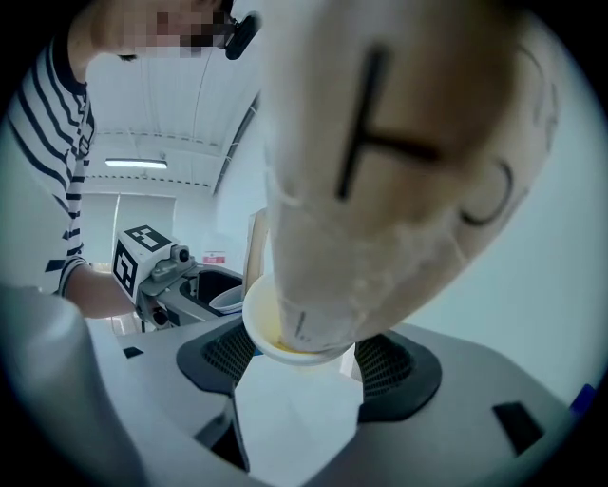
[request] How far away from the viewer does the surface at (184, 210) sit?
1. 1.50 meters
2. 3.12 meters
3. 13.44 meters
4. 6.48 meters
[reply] 2. 3.12 meters
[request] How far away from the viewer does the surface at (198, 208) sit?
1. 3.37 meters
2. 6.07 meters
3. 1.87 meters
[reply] 1. 3.37 meters
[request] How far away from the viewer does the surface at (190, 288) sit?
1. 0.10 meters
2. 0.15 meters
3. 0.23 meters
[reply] 2. 0.15 meters
